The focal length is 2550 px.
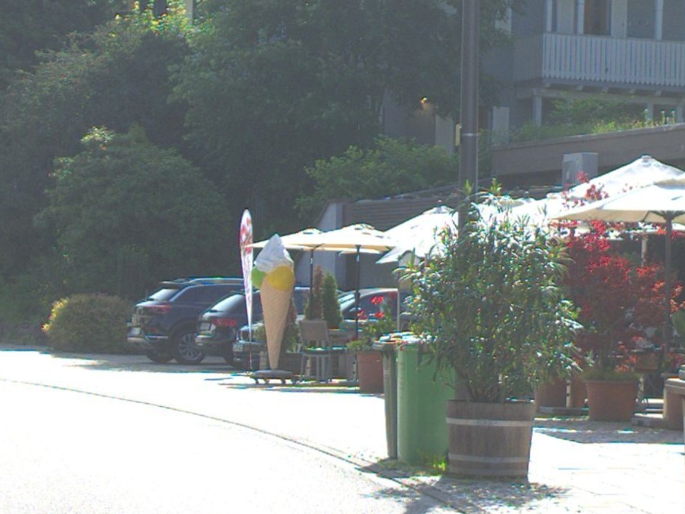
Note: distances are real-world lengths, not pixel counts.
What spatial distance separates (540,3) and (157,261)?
12186 millimetres

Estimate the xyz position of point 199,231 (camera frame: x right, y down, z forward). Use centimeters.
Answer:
(-316, -55, 5620)

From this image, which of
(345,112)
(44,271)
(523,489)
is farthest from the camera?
(44,271)

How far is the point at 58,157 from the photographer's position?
6113cm

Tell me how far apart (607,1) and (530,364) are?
4417cm

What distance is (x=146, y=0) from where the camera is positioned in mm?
70961

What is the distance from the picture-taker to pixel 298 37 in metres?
64.9

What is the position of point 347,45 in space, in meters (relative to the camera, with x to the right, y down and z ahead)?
(0.13, -4.89, 59.15)

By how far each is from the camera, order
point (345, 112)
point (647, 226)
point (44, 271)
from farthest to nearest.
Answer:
point (44, 271) → point (345, 112) → point (647, 226)

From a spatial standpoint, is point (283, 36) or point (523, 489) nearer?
point (523, 489)

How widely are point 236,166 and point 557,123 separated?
933 centimetres

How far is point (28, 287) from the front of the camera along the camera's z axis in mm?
63258

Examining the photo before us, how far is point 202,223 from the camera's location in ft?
183

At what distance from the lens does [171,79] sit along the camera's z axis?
60.9 m

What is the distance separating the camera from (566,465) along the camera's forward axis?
1883 cm

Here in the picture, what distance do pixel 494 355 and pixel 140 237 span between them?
131 ft

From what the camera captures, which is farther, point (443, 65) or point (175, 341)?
point (443, 65)

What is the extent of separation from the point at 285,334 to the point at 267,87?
17751 millimetres

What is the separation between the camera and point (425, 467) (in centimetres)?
1818

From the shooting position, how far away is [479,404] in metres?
17.5

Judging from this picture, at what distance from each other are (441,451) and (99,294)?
33.8m

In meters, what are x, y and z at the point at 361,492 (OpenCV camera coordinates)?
(0.12, 1.50, 16.32)
